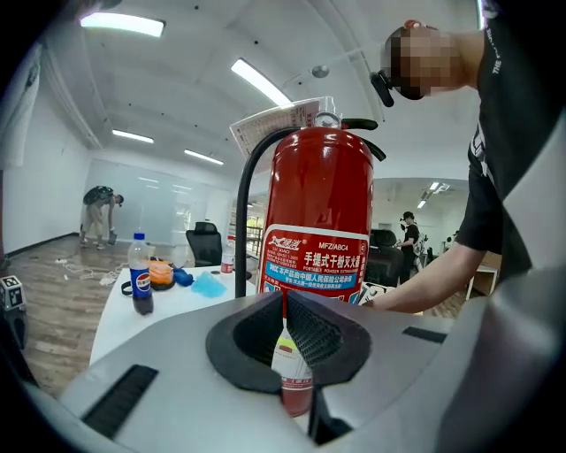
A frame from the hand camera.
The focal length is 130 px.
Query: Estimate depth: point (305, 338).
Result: approx. 8 cm
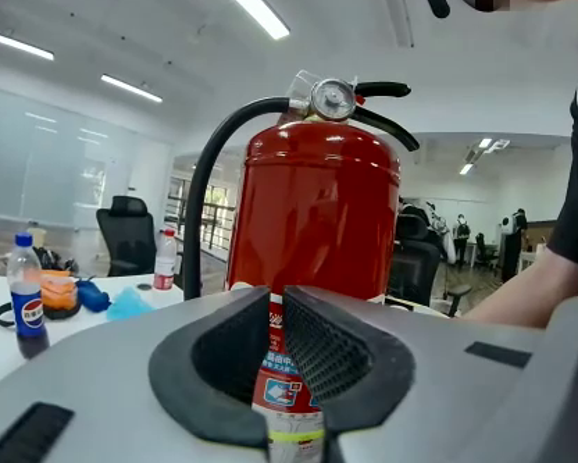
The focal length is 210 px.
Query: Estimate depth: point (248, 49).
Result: approx. 269 cm
